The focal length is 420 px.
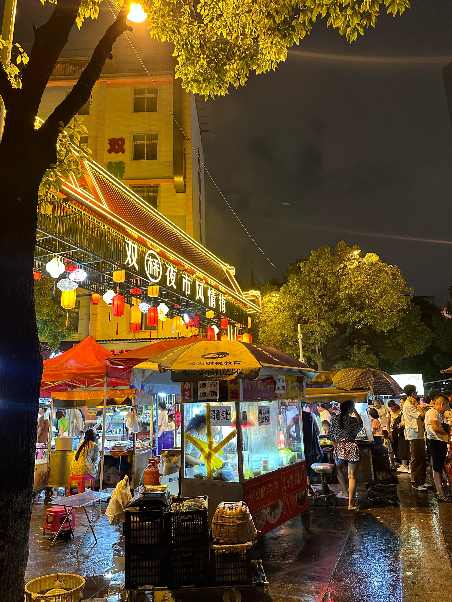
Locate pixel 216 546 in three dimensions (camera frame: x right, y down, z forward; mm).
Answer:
(-109, 2730, 4684)

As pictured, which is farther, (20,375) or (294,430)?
(294,430)

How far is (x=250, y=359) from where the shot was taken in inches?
238

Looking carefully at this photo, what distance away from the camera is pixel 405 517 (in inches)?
314

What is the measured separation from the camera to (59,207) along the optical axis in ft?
28.9

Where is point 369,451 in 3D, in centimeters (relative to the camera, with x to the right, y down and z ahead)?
(379, 397, 1114)

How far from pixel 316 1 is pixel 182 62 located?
6.88ft

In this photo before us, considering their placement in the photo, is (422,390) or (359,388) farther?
(422,390)

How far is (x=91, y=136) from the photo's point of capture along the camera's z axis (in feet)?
89.3

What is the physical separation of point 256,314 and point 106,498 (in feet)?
70.8

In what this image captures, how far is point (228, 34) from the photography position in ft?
20.4

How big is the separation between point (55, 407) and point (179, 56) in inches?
474

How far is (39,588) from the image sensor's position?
3.91 m

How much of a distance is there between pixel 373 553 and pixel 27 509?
507 centimetres

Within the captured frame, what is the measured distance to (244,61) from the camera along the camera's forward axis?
6277 millimetres

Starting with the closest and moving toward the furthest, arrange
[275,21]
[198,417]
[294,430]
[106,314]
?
[275,21], [198,417], [294,430], [106,314]

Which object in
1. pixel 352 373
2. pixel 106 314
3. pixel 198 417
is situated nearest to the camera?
pixel 198 417

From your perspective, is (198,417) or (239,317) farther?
(239,317)

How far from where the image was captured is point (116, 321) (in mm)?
25656

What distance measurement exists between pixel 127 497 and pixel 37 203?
5.00m

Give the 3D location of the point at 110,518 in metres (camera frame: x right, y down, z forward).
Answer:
(-1.77, 3.33, 6.45)

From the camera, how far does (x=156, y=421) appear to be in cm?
1387

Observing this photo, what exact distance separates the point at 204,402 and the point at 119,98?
87.3 feet
